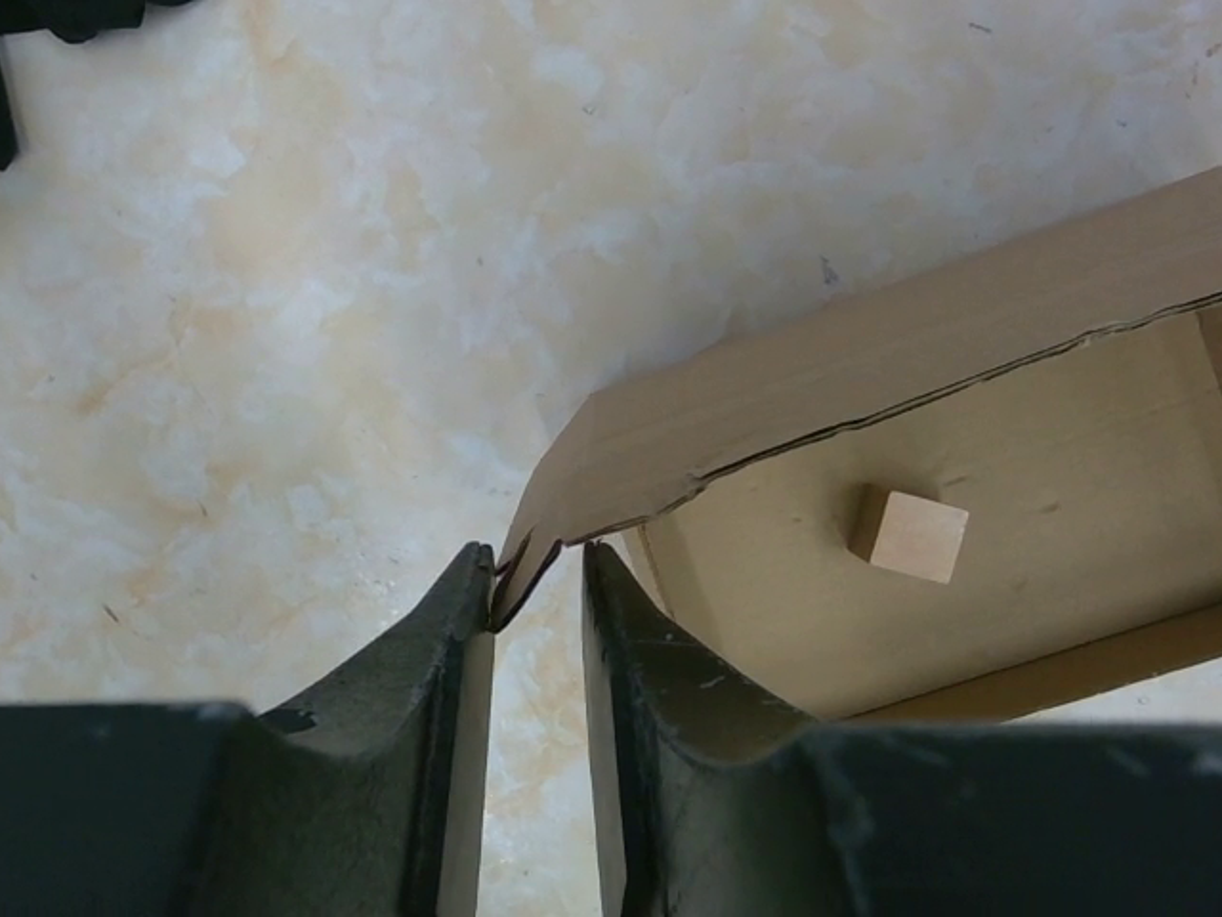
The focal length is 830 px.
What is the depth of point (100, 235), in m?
0.303
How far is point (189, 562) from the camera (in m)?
0.308
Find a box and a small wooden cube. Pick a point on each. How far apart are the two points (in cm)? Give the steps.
Box: at (1068, 386), depth ≈ 26.8 cm
Small wooden cube: at (909, 526), depth ≈ 26.1 cm
Difference across the image ≈ 7.2 cm
Depth difference = 26.8 - 26.1 = 0.7 cm
Total distance = √(difference across the image² + depth difference²) = √(7.2² + 0.7²) = 7.2 cm
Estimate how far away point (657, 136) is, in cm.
27.9
